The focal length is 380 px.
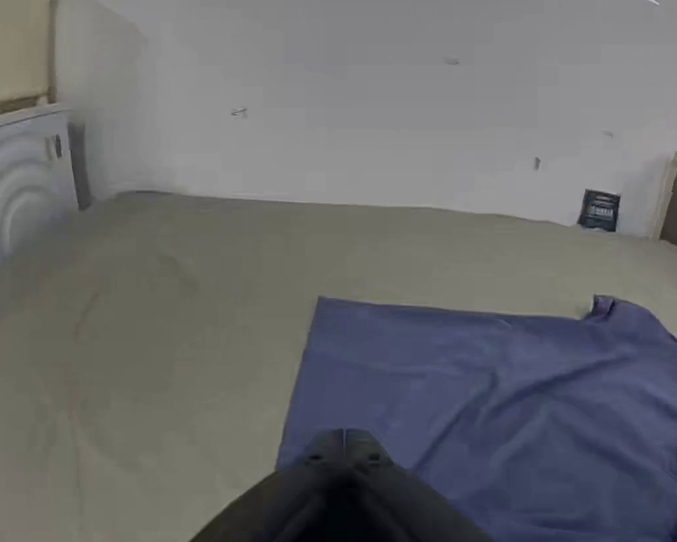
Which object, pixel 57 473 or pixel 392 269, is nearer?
pixel 57 473

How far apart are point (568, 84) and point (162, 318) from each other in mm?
1298

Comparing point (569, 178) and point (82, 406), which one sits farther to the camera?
point (569, 178)

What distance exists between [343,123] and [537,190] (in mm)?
681

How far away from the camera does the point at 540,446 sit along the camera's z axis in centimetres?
33.4

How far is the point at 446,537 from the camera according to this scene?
2.36 inches

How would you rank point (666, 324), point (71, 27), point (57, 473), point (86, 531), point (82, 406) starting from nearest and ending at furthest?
1. point (86, 531)
2. point (57, 473)
3. point (82, 406)
4. point (666, 324)
5. point (71, 27)

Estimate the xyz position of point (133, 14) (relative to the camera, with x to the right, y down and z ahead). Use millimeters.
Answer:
(-684, -851, 933)

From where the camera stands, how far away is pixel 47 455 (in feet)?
0.923

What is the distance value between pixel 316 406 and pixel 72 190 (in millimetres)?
1177

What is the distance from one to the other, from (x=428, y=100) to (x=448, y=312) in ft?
2.490

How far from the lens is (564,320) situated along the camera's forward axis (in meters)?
0.537

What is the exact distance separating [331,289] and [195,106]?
0.847m

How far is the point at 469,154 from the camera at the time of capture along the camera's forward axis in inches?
43.53

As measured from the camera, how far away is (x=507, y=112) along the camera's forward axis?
1038 mm

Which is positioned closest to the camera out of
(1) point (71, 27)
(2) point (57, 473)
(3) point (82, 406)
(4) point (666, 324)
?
(2) point (57, 473)

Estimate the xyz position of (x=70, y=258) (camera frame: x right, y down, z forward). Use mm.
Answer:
(-573, -29, 672)

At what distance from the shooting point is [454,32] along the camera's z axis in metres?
0.941

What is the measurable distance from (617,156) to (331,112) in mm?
1016

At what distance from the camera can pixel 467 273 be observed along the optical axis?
0.700m

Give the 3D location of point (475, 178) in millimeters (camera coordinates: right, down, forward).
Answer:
(442, -302, 1136)

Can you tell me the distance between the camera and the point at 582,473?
0.974ft

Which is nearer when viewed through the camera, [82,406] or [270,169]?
[82,406]
